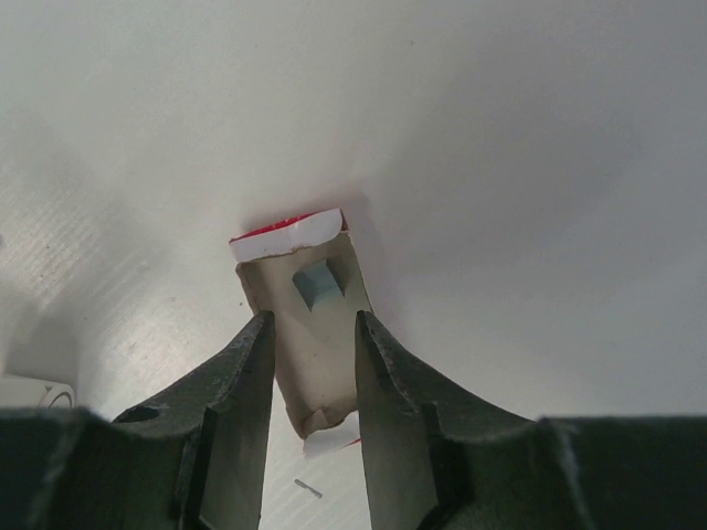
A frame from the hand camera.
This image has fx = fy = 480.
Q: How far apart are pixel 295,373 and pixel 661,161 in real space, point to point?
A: 13.8 centimetres
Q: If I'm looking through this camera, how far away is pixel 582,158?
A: 15.6 centimetres
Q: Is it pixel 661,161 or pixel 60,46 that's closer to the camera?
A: Pixel 60,46
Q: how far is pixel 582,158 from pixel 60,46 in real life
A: 16.5 centimetres
